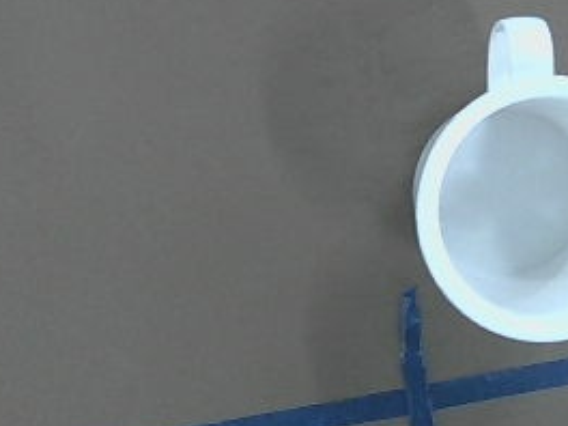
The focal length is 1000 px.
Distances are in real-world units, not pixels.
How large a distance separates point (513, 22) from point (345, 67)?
68 millimetres

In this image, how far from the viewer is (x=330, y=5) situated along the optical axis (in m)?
0.347

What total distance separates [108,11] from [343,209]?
104 mm

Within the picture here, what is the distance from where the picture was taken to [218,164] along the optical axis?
1.155 ft

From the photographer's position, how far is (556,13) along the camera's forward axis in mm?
344

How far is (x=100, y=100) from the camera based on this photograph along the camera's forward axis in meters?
0.351

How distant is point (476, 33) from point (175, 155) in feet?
0.372

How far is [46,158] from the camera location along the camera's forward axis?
354 mm

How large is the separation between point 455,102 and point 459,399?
106 mm

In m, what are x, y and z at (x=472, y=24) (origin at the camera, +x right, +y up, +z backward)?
(0.066, 0.066, -0.345)

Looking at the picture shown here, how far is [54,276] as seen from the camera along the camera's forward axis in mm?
356

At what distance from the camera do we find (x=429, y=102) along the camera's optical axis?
1.142 feet

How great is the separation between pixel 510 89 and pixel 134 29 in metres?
0.135

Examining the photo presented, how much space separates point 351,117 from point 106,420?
13.5 centimetres

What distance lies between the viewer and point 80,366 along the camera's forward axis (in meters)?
0.358

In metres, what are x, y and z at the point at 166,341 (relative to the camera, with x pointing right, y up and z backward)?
(-0.040, -0.044, -0.357)

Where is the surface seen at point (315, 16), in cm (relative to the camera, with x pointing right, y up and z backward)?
(1.1, 6.8, -34.7)

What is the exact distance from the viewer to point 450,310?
35.3cm
